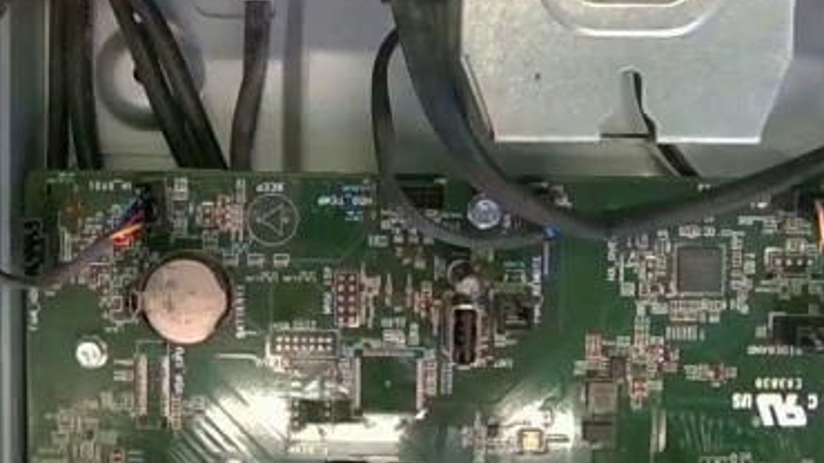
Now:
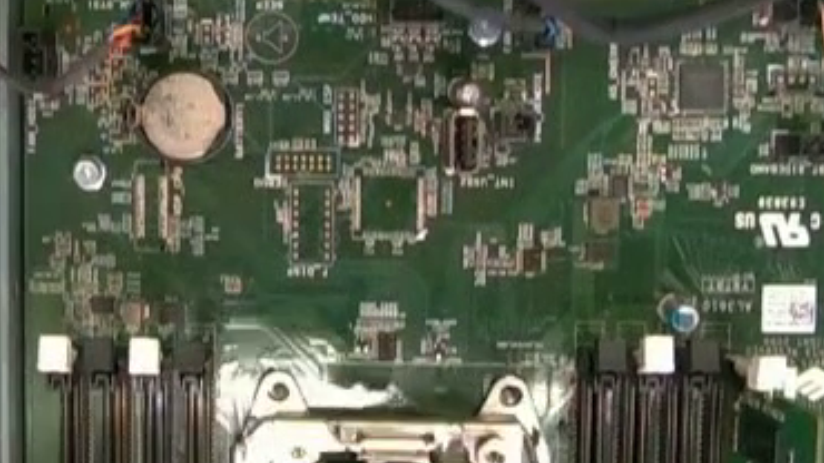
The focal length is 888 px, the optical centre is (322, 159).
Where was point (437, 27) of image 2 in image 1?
[436, 211]
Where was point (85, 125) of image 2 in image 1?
[87, 306]
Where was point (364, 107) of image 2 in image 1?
[363, 289]
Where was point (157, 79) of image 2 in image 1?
[158, 263]
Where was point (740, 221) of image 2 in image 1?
[737, 401]
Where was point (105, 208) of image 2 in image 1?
[107, 385]
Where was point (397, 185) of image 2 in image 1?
[396, 366]
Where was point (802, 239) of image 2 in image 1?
[799, 419]
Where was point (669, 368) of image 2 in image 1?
out of view
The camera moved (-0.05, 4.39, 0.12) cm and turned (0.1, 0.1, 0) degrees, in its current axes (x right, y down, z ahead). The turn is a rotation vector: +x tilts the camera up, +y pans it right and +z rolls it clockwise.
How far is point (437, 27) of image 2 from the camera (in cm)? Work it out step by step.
Same point in image 1: (436, 211)
Lens distortion: small
Corrected for the turn = (436, 211) rotated by (-0.1, -0.1, 0) degrees = (434, 213)
Shift in y = 213 - 27 = 186 px
Pixels from centre = 213 - 159 = 54 px
Depth = (focal length * move down - pixels from centre * move ahead) / shift = (888 * 4.39 - 54 * 0.12) / 186 = (3898.32 - 6.48) / 186 = 3891.84 / 186 = 20.9 cm
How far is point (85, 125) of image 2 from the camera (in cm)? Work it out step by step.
Same point in image 1: (87, 306)
Lens distortion: small
Corrected for the turn = (87, 306) rotated by (-0.1, -0.1, 0) degrees = (85, 308)
Shift in y = 308 - 125 = 183 px
Pixels from centre = 308 - 159 = 149 px
Depth = (focal length * move down - pixels from centre * move ahead) / shift = (888 * 4.39 - 149 * 0.12) / 183 = (3898.32 - 17.88) / 183 = 3880.44 / 183 = 21.2 cm
